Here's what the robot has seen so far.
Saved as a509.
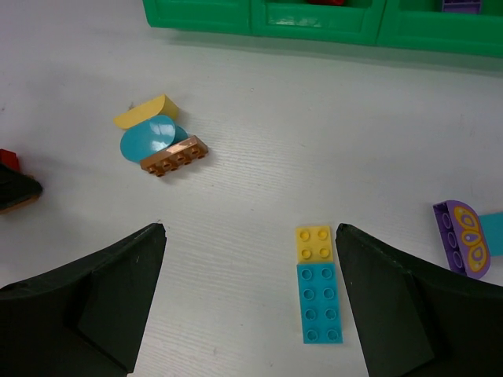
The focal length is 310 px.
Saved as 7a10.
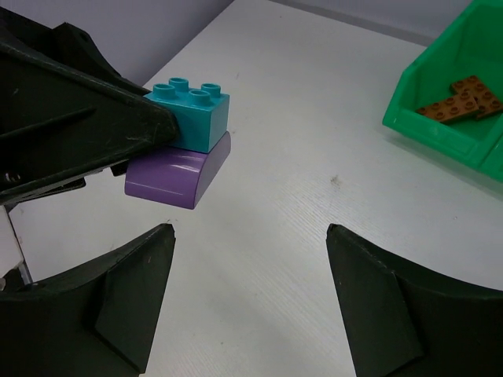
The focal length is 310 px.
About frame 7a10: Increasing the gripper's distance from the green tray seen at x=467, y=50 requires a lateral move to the left.
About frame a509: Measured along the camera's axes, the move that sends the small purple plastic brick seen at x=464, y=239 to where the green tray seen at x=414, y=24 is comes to 2.3 centimeters to the left, 18.0 centimeters up and 2.8 centimeters forward.
